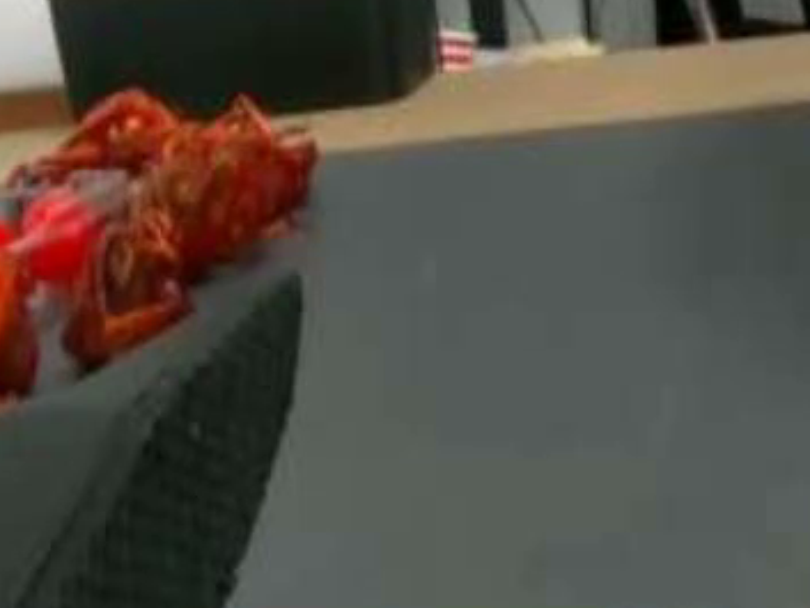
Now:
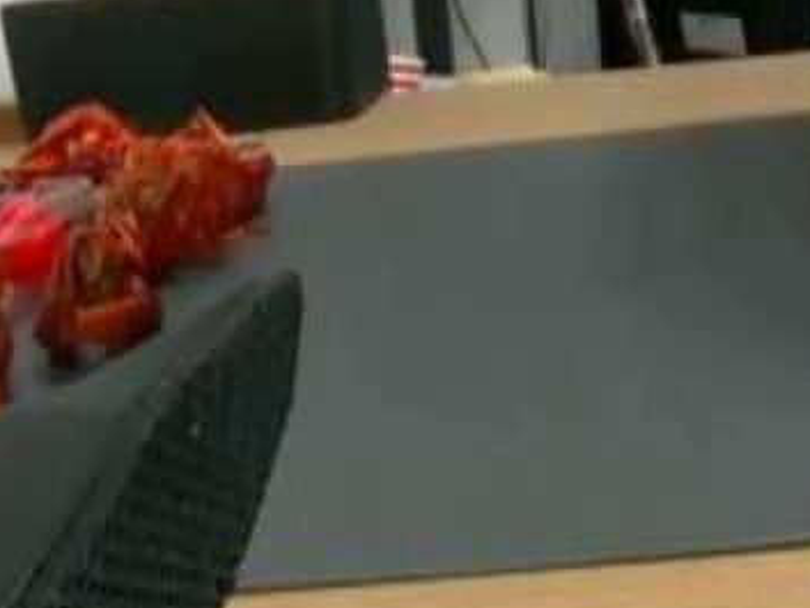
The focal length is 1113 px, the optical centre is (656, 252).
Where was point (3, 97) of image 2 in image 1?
[52, 79]
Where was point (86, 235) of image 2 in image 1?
[118, 233]
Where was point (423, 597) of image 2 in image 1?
out of view
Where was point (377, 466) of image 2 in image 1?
[414, 503]
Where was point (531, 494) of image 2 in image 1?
[581, 542]
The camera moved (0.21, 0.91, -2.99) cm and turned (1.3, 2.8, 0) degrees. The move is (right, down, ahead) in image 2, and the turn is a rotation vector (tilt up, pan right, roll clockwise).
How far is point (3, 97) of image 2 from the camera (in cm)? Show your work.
Same point in image 1: (52, 79)
Lens distortion: small, but non-square pixels can throw off triangulation
Depth by eye ≈ 84.3 cm
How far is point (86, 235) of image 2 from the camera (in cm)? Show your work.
Same point in image 1: (118, 233)
Lens distortion: small
Corrected for the turn = (118, 233) rotated by (-1.3, -2.8, 0) degrees = (49, 258)
Shift in x = 49 − 86 = -37 px
Pixels from centre = 49 − 656 = -607 px
Depth = (focal length × move right − pixels from centre × move ahead) / shift = (1113 × 0.21 − (-607) × (-2.99)) / (-37) = (233.73 − 1814.93) / (-37) = -1581.2 / (-37) = 42.7 cm
